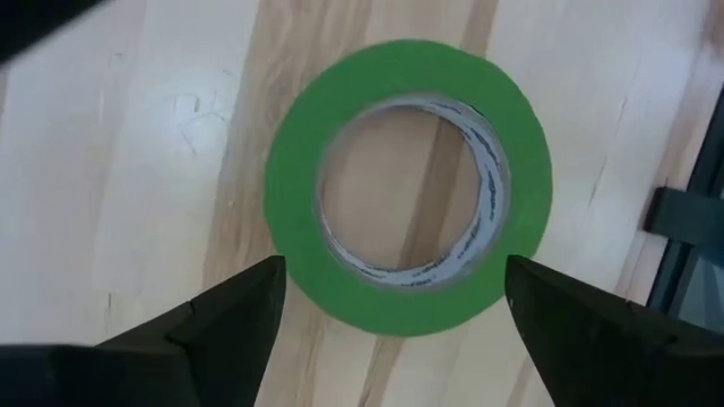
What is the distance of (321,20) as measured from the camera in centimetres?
16.0

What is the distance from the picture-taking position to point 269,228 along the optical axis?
16.0 cm

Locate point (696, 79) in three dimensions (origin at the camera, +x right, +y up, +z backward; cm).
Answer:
(17.5, 6.7, -19.1)

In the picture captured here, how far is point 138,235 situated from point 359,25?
13.7 cm

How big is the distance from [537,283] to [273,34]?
5.61 inches

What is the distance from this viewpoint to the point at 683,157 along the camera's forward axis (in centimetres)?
19.7

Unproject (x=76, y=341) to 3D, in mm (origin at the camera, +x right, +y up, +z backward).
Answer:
(-134, -63, -169)

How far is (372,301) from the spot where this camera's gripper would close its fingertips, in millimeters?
70

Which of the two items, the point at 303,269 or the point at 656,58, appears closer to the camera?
the point at 303,269

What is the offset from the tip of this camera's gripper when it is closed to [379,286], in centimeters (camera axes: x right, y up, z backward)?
(-0.3, -1.9, -6.4)

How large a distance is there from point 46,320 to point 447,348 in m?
0.20

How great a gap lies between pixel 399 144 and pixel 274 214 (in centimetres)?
6.4

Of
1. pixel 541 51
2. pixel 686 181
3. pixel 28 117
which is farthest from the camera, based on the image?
pixel 686 181

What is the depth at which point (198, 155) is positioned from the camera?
16.2 centimetres

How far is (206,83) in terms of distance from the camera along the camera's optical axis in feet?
0.52

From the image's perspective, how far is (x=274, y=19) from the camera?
0.16 meters

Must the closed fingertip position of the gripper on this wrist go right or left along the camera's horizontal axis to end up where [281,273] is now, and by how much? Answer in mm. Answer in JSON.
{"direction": "left", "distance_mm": 33}

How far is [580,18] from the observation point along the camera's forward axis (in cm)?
17.8

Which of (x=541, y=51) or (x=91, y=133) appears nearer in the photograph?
(x=91, y=133)

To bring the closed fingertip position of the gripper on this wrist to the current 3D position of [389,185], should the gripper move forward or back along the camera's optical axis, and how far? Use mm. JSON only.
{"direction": "forward", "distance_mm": 60}

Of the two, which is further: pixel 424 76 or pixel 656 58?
pixel 656 58

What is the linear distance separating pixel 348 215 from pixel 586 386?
113mm

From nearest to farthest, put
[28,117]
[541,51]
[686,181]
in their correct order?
[28,117]
[541,51]
[686,181]

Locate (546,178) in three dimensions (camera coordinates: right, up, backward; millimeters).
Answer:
(85, 14, -170)

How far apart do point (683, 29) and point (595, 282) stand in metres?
0.14

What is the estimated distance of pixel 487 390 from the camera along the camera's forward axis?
0.21 metres

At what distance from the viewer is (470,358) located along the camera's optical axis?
204 mm
